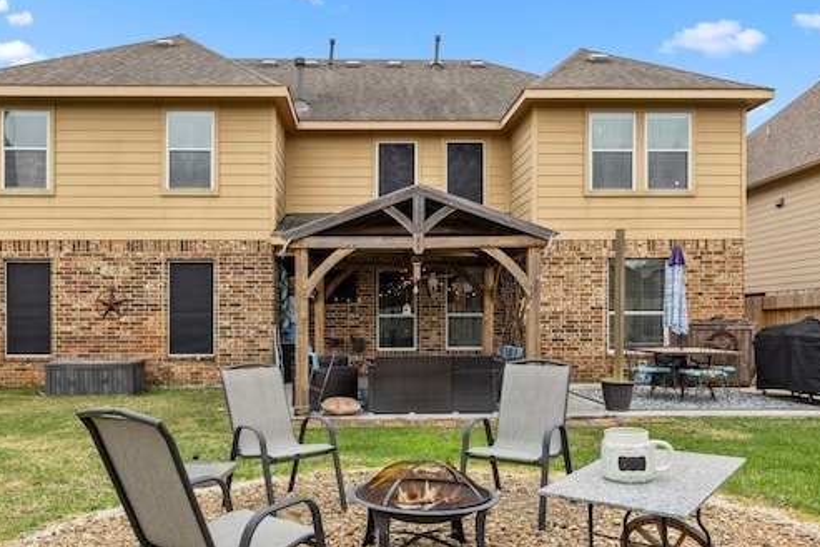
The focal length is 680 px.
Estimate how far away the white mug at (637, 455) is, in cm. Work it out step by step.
Opposite edges: (600, 452), (674, 452)
Actual span: about 33.2 cm
Apparent span = 674 - 600 = 74 px
Depth = focal length * actual span / apparent span = 680 * 33.2 / 74 = 305.1 cm
